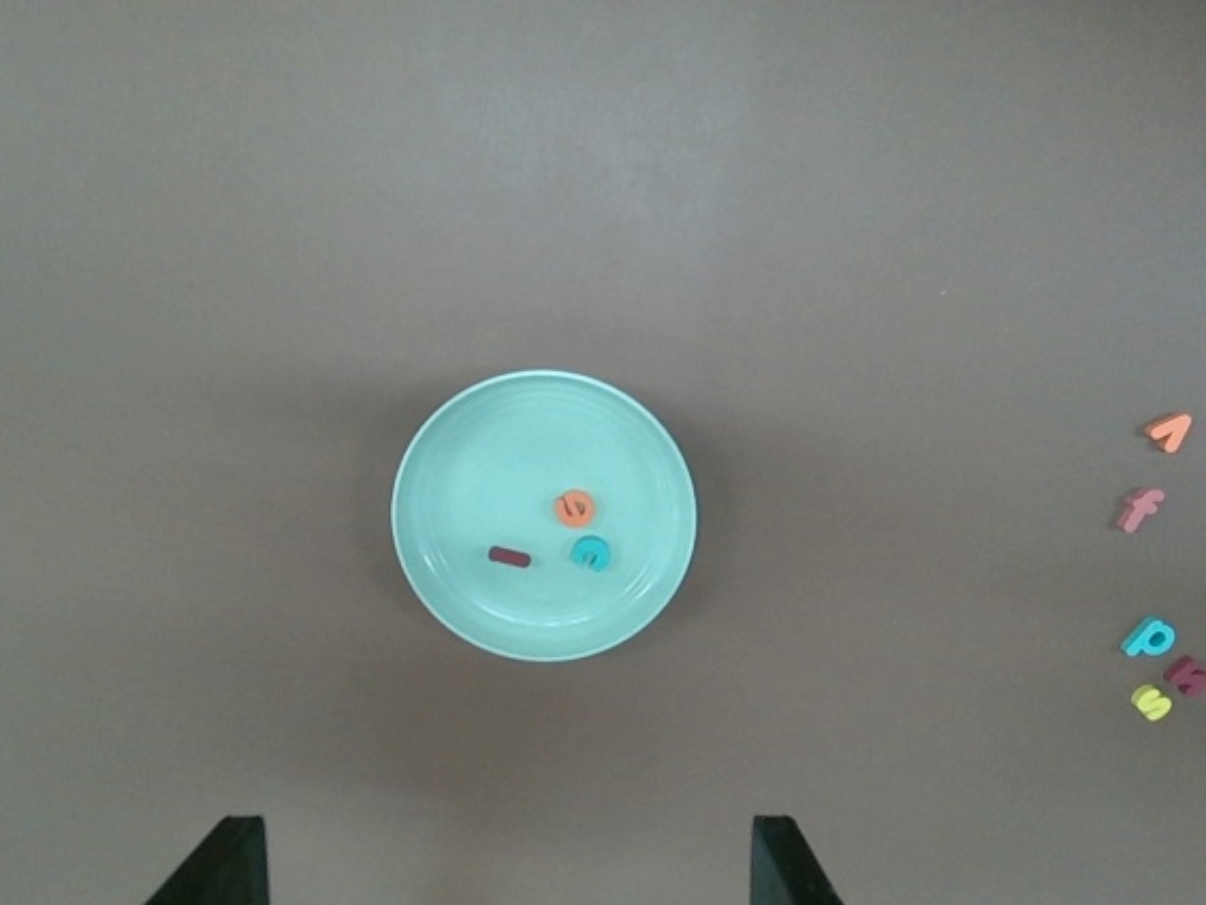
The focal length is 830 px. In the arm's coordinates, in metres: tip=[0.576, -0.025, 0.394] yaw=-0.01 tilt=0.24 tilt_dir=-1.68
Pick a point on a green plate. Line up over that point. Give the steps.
Green plate: pixel (453, 459)
Where the gripper would land: (560, 419)
Error right in the image ≈ -0.072 m
Error up in the image ≈ -0.025 m
Image right, in the arm's axes = (cos(yaw), sin(yaw)) = (cos(-0.01), sin(-0.01)) = (1.000, -0.010)
Image up, in the arm's axes = (-sin(yaw), cos(yaw)) = (0.010, 1.000)
Move = error right × image right + error up × image up = -0.072 × (1.000, -0.010) + (-0.025) × (0.010, 1.000) = (-0.072, -0.024) m
Target = tip + move = (0.576, -0.025) + (-0.072, -0.024) = (0.504, -0.049) m
Length of the move = √((-0.072)² + (-0.024)²) = 0.076 m
Lined up already (within 0.02 m)? 0.076 ≥ 0.02, so no
